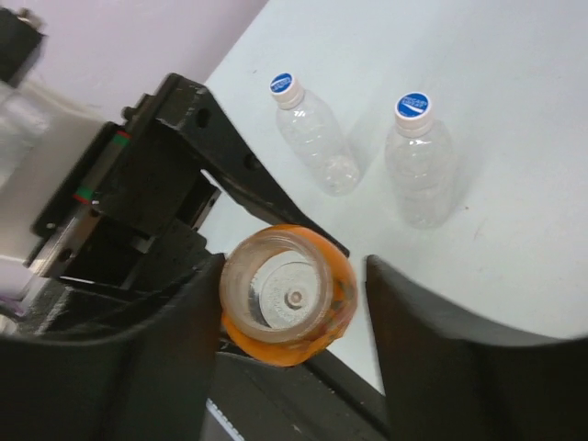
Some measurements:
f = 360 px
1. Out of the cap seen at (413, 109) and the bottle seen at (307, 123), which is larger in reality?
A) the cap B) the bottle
B)
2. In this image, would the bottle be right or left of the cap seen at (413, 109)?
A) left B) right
A)
